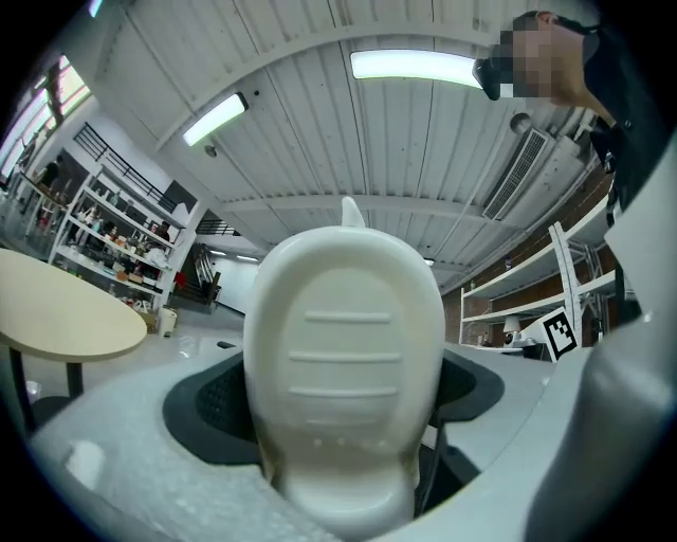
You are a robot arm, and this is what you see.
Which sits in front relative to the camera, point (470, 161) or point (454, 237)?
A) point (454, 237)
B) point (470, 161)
B
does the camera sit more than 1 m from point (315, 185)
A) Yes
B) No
A
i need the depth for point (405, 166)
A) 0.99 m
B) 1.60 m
B
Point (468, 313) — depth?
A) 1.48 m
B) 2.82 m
B
